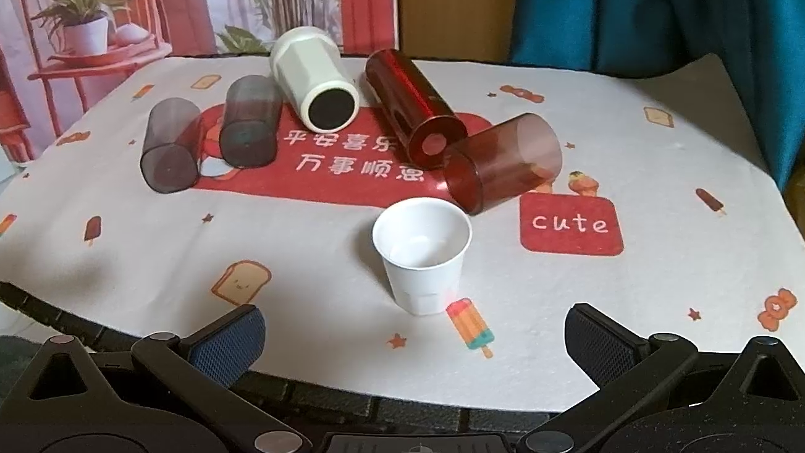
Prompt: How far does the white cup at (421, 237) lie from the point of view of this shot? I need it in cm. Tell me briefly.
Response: The white cup at (421, 237) is at a depth of 34.3 centimetres.

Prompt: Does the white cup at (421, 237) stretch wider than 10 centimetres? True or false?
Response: false

